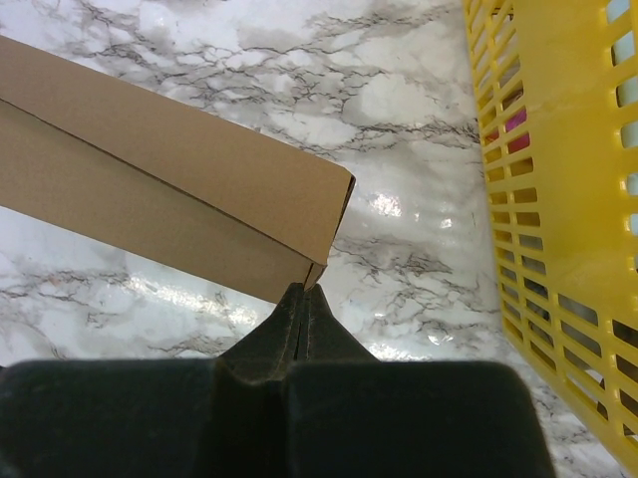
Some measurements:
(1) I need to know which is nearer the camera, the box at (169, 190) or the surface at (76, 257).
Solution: I'd say the box at (169, 190).
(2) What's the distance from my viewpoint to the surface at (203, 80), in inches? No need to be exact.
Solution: Depth: 13 inches.
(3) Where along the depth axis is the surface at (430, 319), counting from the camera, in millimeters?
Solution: That's 341 millimeters.
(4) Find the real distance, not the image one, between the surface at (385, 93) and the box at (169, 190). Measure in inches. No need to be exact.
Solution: Looks like 9 inches.
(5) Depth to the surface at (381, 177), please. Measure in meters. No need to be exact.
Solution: Roughly 0.34 meters from the viewpoint.
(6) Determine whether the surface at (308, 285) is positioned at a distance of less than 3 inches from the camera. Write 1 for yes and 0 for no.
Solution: 0
